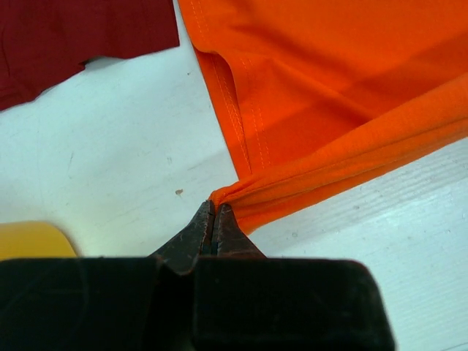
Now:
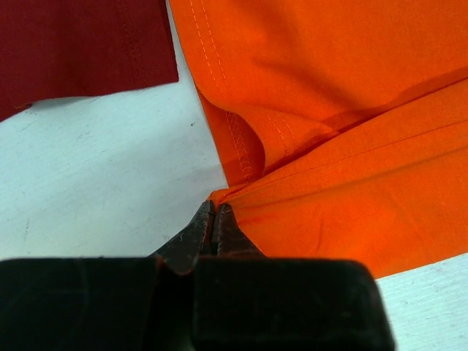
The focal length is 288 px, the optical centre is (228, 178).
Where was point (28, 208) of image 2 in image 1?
[74, 142]
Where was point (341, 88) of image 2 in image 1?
[288, 40]
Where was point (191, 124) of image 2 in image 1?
[188, 74]
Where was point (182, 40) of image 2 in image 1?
[183, 18]
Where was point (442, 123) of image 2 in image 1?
[360, 56]
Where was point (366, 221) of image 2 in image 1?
[316, 134]
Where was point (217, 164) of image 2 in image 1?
[206, 101]
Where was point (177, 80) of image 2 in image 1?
[179, 44]
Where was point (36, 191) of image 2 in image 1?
[80, 130]
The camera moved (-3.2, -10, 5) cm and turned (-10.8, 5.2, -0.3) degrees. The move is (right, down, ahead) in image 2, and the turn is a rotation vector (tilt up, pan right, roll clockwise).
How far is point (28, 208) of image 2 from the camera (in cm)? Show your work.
In image 1: (74, 142)
Lens distortion: small
Without the rotation = (74, 142) rotated by (10.8, -5.2, 0.3) degrees = (31, 80)
Parallax in y = 80 - 208 = -128 px
Pixels from centre = 80 - 178 = -98 px
Depth = (focal length * move down - pixels from centre * move ahead) / parallax = (288 * (-10) - (-98) * 5) / (-128) = (-2880 - (-490)) / (-128) = -2390 / (-128) = 18.7 cm
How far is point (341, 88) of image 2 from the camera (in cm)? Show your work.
In image 1: (288, 40)
Lens distortion: small
Without the rotation = (288, 40) rotated by (10.8, -5.2, 0.3) degrees = (267, -31)
Parallax in y = -31 - 88 = -119 px
Pixels from centre = -31 - 178 = -209 px
Depth = (focal length * move down - pixels from centre * move ahead) / parallax = (288 * (-10) - (-209) * 5) / (-119) = (-2880 - (-1045)) / (-119) = -1835 / (-119) = 15.4 cm
